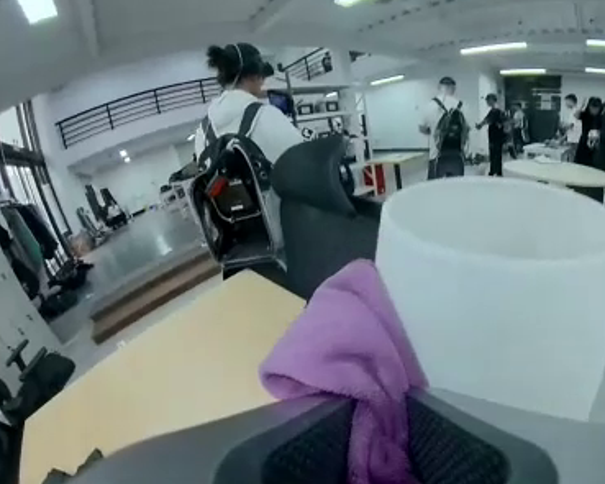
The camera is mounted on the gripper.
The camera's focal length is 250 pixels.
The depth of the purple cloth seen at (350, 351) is 10 cm.
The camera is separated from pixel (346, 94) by 374 cm.
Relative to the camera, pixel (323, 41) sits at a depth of 352 cm.
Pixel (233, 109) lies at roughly 92 cm from the camera.
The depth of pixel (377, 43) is 394 cm.
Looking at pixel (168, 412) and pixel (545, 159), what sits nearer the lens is pixel (168, 412).
